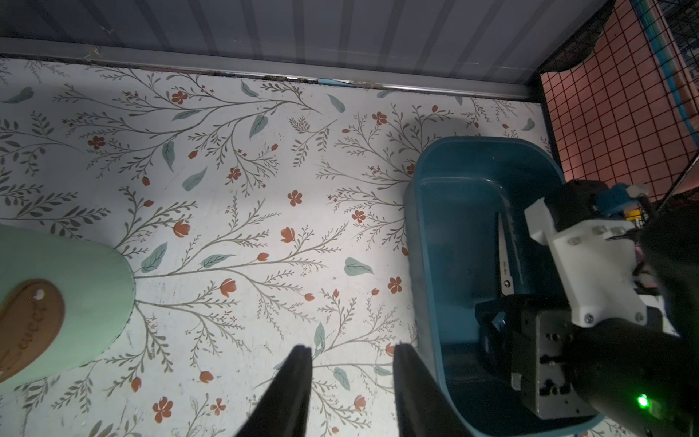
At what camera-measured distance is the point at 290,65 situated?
33.1cm

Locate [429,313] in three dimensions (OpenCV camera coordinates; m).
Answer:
(0.064, 0.071, 0.195)

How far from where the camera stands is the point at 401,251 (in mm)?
274

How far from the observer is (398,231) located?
10.99 inches

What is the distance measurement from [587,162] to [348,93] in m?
0.300

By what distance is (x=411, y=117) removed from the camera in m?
0.319

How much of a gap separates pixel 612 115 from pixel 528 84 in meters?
0.144

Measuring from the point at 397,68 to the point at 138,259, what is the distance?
0.381m

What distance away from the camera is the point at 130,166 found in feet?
0.839

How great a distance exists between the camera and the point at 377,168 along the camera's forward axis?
295 millimetres

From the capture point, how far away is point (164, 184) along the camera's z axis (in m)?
0.256

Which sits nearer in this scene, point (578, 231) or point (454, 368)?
point (578, 231)

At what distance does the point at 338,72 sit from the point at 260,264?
25.6 centimetres

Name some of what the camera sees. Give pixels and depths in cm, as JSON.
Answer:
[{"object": "green cup", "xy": [75, 283], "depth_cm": 17.6}]

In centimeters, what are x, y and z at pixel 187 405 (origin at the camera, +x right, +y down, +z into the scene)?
(-14.2, 15.4, 21.5)

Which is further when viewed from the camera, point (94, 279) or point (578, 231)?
point (94, 279)

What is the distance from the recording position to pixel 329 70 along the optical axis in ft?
1.099

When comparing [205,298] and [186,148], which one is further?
[186,148]
